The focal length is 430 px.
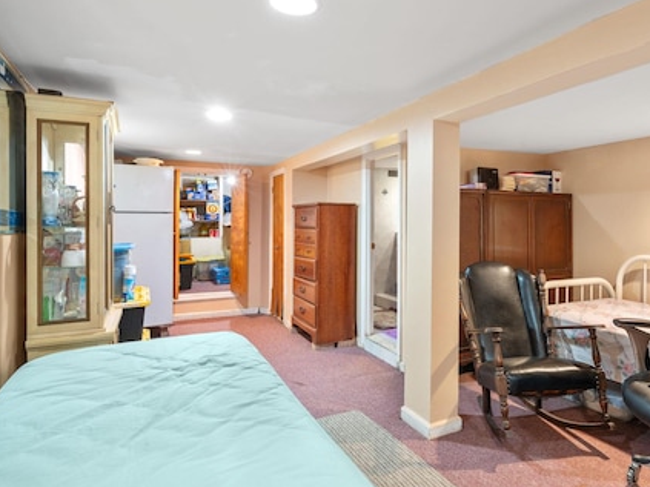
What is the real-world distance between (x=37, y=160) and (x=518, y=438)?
11.0 ft

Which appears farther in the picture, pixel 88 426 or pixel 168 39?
pixel 168 39

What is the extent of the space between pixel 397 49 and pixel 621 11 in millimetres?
965

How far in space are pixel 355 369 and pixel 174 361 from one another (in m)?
2.34

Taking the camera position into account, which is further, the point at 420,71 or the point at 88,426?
the point at 420,71

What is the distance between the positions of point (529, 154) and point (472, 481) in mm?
3829

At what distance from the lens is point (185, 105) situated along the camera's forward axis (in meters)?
3.25

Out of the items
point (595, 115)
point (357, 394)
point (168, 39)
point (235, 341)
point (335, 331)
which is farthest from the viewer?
point (335, 331)

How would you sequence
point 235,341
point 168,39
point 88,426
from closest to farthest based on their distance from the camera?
1. point 88,426
2. point 168,39
3. point 235,341

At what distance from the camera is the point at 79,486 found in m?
1.24

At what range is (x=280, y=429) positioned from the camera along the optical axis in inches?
56.8

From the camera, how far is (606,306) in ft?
11.9

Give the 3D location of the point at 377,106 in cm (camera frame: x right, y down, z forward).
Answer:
(39, -100, 305)

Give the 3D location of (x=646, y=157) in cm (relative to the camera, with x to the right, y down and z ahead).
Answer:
(312, -83, 370)

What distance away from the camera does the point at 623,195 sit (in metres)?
3.92

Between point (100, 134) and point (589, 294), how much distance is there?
455 centimetres

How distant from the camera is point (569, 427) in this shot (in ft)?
9.24

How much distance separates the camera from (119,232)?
5.24 meters

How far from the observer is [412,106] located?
2.90m

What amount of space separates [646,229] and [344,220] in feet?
10.2

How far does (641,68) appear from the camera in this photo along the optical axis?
206 centimetres

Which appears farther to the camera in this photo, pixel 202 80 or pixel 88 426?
pixel 202 80

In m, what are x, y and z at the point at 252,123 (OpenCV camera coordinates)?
(-0.59, -1.04, 3.78)
